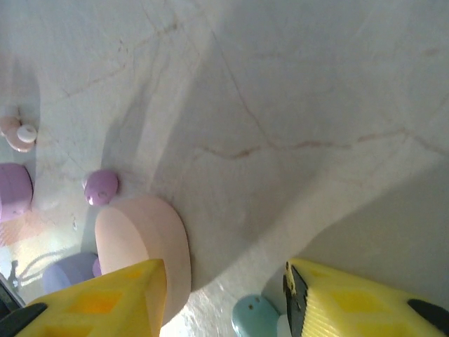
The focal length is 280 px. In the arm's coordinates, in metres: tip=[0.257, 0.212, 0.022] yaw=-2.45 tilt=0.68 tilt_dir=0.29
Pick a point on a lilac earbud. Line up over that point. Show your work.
Lilac earbud: at (102, 182)
Going straight down, the gripper lands at: (246, 257)
Offset right in the picture ≈ -0.081 m
Offset up in the picture ≈ 0.019 m
Picture right, in the arm's axes = (cos(yaw), sin(yaw)) = (cos(-2.45), sin(-2.45)) = (-0.770, -0.638)
Picture up, in the arm's axes = (-sin(yaw), cos(yaw)) = (0.638, -0.770)
Move = offset right × picture right + offset up × picture up = -0.081 × (-0.770, -0.638) + 0.019 × (0.638, -0.770) = (0.074, 0.037) m
Goal = tip + move = (0.257, 0.212) + (0.074, 0.037) = (0.331, 0.249) m
Length of the move = √(0.074² + 0.037²) = 0.083 m
Lined up before moving (within 0.02 m)? 0.083 ≥ 0.02, so no
